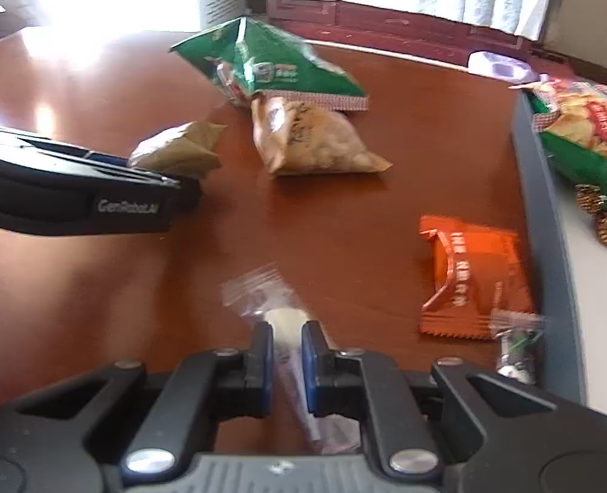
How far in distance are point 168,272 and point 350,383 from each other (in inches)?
5.93

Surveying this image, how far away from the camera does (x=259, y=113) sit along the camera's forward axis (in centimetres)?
27.4

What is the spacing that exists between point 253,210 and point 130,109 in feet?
0.608

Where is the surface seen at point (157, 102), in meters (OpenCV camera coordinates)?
(-0.129, -0.127, 0.368)

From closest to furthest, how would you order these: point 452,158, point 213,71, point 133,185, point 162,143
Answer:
point 133,185 < point 162,143 < point 452,158 < point 213,71

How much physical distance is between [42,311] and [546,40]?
2347mm

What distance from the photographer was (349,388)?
9.5 cm

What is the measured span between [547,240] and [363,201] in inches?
4.37

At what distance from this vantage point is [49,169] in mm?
120

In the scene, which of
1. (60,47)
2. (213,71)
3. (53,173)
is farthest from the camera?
(60,47)

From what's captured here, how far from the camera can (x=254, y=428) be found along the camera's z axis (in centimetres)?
13.3

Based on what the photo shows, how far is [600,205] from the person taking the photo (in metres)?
0.235

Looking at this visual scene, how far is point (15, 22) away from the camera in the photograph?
1.064m

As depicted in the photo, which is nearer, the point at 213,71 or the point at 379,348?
the point at 379,348

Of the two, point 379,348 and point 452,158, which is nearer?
point 379,348

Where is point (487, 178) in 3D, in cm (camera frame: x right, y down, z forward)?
(12.6, -4.5, 28.7)

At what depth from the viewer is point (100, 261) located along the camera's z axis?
0.742 feet

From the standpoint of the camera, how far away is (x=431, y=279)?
221 millimetres

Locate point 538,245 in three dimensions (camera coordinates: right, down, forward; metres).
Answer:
(0.127, 0.001, 0.220)

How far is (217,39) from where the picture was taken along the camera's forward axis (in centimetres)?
32.6

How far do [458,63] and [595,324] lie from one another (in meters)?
1.816

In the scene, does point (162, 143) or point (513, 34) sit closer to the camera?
point (162, 143)

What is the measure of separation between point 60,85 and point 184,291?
345 millimetres
